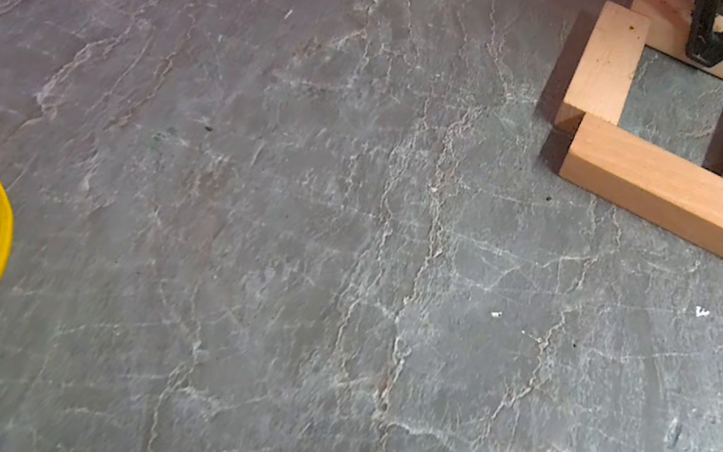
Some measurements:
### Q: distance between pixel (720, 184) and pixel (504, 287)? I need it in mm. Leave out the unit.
102

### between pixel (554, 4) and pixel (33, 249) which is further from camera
pixel (554, 4)

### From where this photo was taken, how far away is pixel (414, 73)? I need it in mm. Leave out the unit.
262

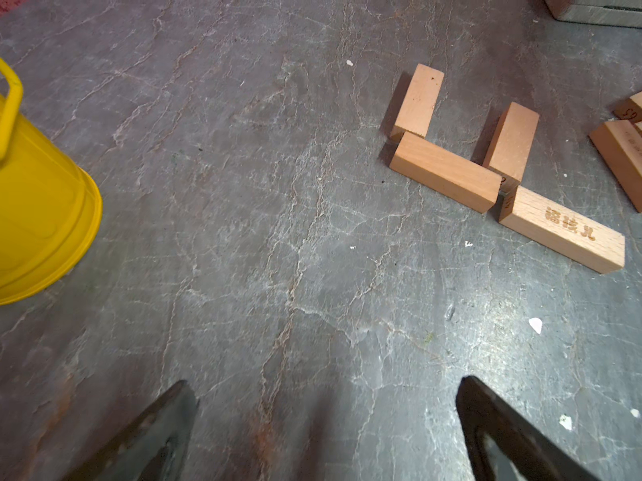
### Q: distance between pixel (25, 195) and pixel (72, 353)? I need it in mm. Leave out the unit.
77

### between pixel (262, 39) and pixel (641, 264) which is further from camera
pixel (262, 39)

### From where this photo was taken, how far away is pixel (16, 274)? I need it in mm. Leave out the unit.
138

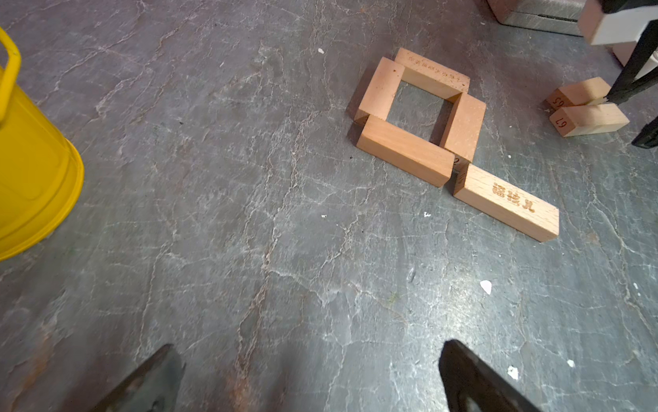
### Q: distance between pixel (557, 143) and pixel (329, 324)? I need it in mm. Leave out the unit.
286

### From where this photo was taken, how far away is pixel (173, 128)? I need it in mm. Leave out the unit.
196

